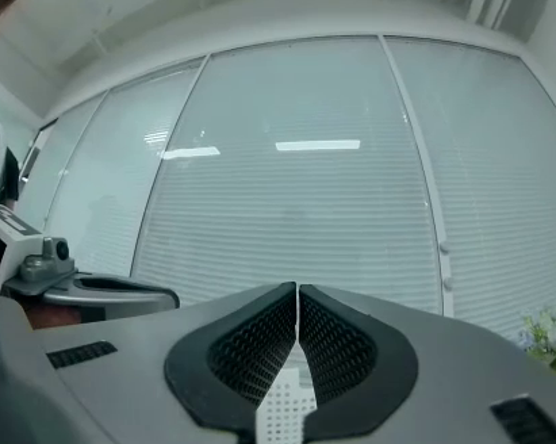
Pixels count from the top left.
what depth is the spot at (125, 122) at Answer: 102.5 centimeters.
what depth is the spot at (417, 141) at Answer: 59.5 centimeters.
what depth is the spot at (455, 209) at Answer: 51.7 centimeters.
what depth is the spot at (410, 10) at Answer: 79.2 centimeters.
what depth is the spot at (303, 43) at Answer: 88.1 centimeters.
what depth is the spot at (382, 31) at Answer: 77.6 centimeters.
